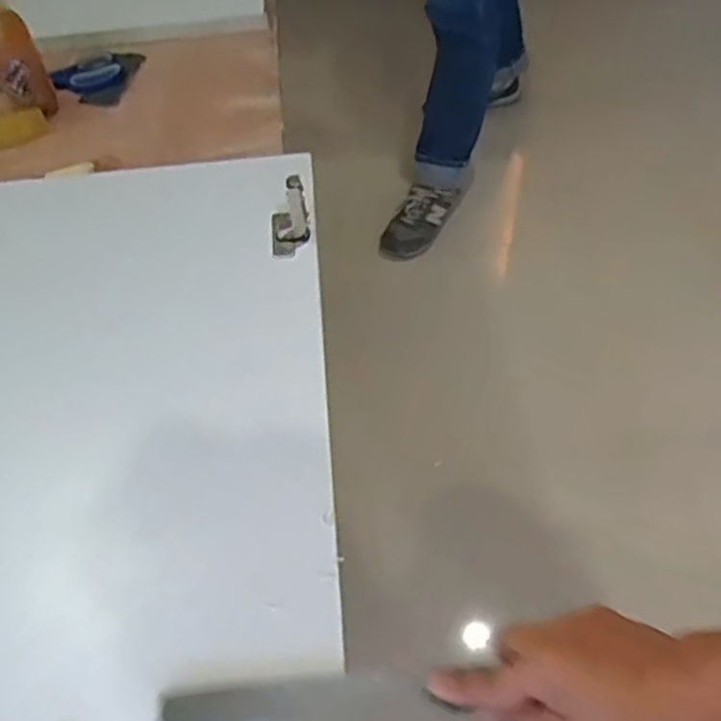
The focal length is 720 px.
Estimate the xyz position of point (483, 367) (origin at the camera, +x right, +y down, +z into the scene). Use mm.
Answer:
(340, 20, 1999)

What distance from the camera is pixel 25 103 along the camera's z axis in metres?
0.870

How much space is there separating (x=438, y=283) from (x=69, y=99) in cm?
130.1

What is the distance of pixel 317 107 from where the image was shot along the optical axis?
2092mm

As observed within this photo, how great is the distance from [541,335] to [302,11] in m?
1.172

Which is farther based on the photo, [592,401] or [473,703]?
[592,401]

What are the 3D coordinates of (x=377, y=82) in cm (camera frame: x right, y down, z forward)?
(4.9, -81.1, 209.9)

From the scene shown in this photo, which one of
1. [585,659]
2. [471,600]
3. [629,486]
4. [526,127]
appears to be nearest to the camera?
[585,659]

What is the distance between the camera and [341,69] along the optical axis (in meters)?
2.108

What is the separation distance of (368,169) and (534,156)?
0.469m

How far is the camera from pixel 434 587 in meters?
1.302

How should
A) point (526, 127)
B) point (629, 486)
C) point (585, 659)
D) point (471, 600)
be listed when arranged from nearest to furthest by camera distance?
1. point (585, 659)
2. point (471, 600)
3. point (629, 486)
4. point (526, 127)

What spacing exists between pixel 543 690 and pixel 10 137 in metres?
0.827

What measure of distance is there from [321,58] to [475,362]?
99.7cm

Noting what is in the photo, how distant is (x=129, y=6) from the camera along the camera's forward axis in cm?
123.5

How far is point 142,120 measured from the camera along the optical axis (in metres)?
0.887

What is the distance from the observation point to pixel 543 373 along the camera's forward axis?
1.941m

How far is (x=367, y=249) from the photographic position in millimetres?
2049

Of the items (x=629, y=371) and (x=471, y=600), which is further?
(x=629, y=371)

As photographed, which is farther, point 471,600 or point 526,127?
point 526,127

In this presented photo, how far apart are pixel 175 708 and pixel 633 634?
28.4cm

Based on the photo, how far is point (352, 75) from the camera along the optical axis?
82.97 inches

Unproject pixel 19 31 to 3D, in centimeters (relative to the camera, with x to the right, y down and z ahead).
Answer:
(-39.5, -38.2, 83.6)
